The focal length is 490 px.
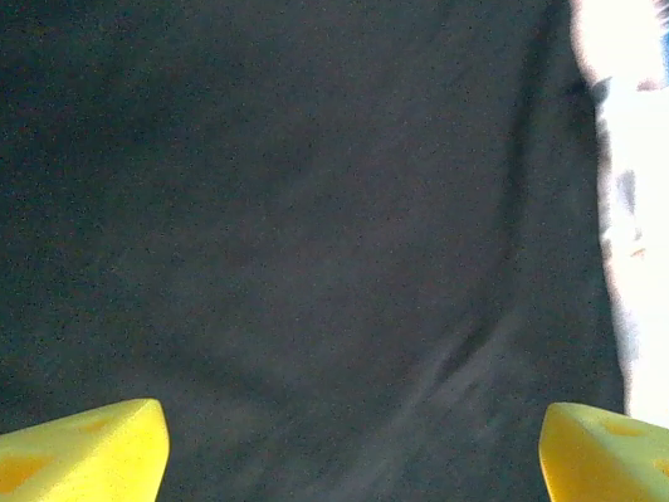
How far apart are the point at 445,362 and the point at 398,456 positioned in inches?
2.54

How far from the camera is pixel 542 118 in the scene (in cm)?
41.6

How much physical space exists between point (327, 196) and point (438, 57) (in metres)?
0.151

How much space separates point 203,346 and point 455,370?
167mm

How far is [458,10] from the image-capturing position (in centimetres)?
36.4

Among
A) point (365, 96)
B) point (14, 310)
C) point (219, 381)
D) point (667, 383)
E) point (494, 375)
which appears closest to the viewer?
point (14, 310)

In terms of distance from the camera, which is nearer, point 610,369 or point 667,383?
point 610,369

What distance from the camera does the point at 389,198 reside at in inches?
11.58

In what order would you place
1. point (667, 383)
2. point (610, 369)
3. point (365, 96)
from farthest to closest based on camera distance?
point (667, 383), point (610, 369), point (365, 96)

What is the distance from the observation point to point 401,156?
0.306 meters

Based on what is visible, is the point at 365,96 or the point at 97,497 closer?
the point at 97,497

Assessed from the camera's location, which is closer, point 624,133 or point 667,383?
point 624,133

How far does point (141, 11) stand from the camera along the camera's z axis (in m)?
0.218

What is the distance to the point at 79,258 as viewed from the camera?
191 mm

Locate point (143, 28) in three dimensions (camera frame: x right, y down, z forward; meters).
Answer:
(-0.085, -0.099, 0.218)

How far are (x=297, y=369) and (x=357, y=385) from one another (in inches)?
1.55

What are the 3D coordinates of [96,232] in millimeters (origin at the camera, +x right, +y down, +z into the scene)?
(-95, -8, 196)

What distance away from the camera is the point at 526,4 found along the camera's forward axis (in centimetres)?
42.7

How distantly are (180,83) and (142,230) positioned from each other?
0.072 meters

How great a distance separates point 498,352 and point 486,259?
0.214ft

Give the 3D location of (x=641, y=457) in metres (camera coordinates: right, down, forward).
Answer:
(0.043, 0.029, 0.068)

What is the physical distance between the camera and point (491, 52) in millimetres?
382

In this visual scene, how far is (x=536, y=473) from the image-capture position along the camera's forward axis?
13.53 inches
